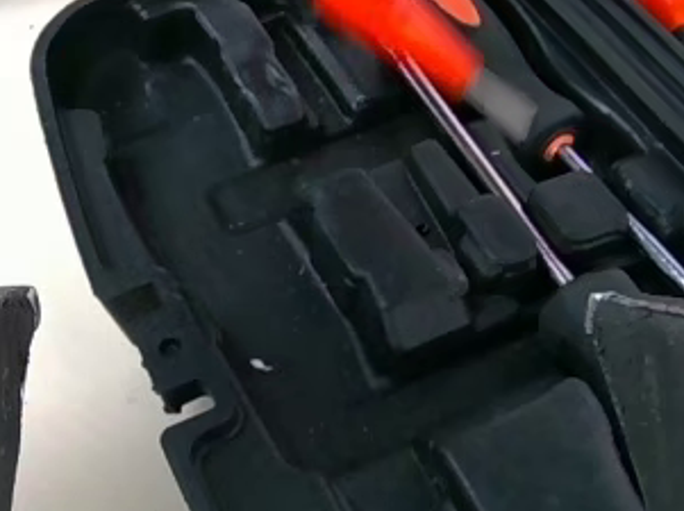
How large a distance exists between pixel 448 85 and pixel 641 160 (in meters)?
0.053

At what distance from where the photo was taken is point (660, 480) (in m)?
0.092

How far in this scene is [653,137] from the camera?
229 mm

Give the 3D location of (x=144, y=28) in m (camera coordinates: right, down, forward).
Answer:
(-0.057, -0.066, 0.260)

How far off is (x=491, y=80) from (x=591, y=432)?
10.2 cm

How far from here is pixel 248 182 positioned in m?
0.243

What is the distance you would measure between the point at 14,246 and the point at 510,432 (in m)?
0.139

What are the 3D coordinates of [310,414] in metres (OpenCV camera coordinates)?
(-0.007, 0.036, 0.201)

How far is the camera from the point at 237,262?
0.745 feet

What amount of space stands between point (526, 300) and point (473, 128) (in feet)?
0.169

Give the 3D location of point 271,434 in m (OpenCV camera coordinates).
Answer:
(-0.016, 0.040, 0.197)

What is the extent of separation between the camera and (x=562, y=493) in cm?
17.6

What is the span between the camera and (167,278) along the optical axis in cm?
20.0

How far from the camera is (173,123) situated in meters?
0.255

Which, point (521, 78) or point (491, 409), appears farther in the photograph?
point (521, 78)

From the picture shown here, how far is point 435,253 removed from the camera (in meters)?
0.208

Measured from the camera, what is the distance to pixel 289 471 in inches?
6.93

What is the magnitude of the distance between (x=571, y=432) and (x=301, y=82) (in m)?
0.127

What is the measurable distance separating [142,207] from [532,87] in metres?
0.107

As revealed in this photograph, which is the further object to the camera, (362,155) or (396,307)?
(362,155)

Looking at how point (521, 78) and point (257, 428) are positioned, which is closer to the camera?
point (257, 428)
